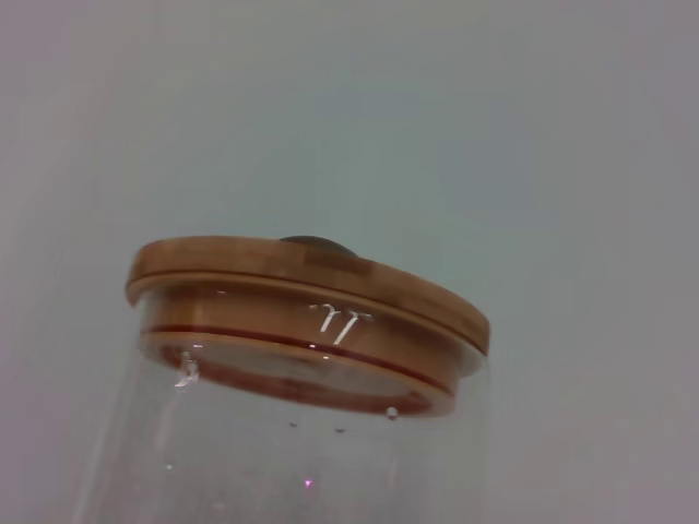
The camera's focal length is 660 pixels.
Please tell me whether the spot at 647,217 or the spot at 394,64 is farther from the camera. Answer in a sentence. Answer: I think the spot at 394,64.
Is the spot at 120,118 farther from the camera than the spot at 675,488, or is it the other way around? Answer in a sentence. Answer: The more distant is the spot at 120,118.
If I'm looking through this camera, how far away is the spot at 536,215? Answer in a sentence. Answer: It's 41.8 centimeters away.
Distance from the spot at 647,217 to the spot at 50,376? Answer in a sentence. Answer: I'd say 35.8 centimeters.
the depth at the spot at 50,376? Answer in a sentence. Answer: It's roughly 37.9 centimeters from the lens.
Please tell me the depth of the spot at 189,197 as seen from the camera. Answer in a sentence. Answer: The camera is 42.2 centimeters from the spot at 189,197.
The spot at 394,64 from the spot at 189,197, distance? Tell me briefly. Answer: About 17.4 centimeters apart.
